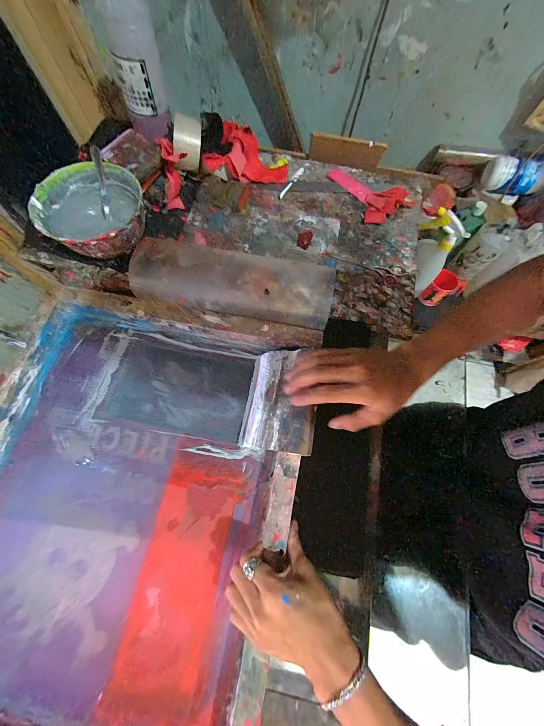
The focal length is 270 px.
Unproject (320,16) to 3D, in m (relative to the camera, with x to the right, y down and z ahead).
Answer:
(0.106, -0.753, 0.576)

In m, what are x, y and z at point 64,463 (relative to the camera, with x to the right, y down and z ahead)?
(-0.297, 0.144, 0.379)

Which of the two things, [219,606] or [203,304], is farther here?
[203,304]

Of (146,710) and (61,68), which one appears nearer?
(146,710)

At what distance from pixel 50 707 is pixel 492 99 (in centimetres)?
135.0

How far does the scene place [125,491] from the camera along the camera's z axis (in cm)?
36.9

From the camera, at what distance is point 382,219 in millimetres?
541

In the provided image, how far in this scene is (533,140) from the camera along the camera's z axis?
0.661 meters

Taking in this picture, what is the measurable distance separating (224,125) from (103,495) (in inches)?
26.46

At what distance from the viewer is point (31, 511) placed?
36.0 cm

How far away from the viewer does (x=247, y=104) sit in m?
0.757

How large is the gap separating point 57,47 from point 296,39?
514 millimetres

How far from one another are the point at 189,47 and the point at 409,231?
2.512 feet

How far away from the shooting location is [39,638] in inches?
12.39

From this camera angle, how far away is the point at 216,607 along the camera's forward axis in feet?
1.035

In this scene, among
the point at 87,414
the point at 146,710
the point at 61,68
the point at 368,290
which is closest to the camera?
the point at 146,710

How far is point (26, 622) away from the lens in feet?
1.048

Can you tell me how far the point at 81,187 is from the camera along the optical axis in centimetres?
47.5

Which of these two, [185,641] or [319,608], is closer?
[319,608]

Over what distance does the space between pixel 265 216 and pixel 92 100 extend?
1.661 feet

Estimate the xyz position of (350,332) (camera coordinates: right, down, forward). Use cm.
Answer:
(13.8, -5.4, 47.0)

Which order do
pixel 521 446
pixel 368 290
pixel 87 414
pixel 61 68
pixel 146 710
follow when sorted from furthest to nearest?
pixel 61 68 → pixel 368 290 → pixel 87 414 → pixel 146 710 → pixel 521 446

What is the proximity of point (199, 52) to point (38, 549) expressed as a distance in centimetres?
112.2
